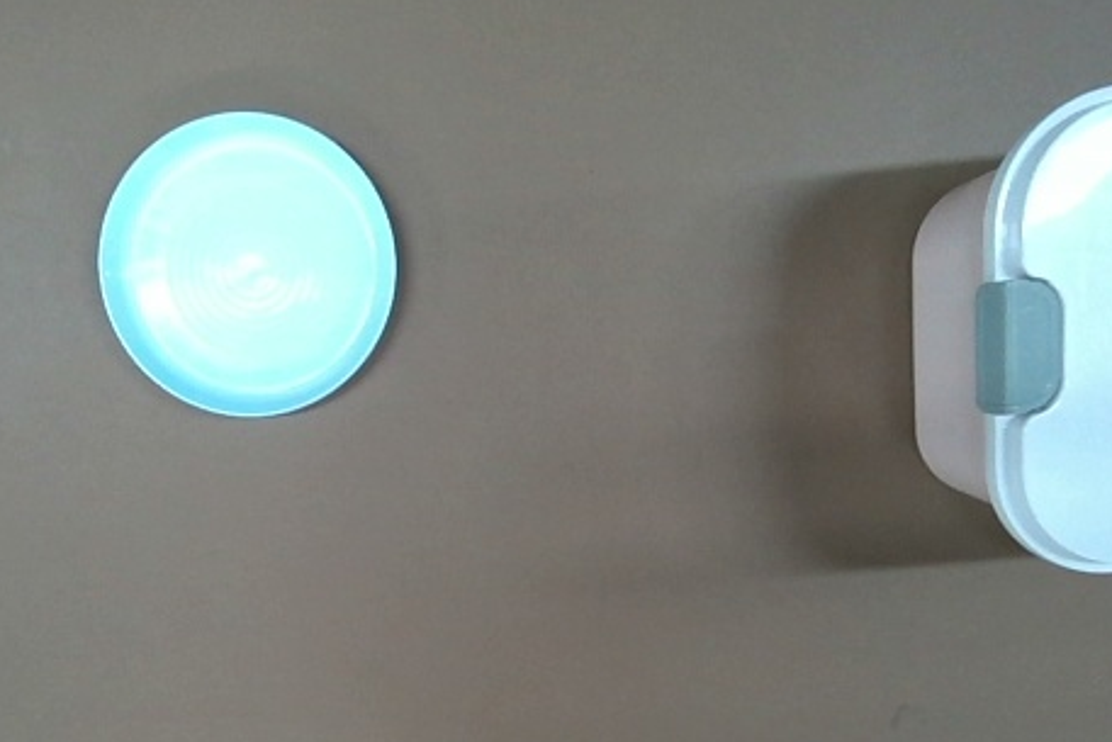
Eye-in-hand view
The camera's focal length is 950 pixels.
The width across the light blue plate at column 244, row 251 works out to 0.19m.
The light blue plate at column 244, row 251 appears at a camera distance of 0.59m.
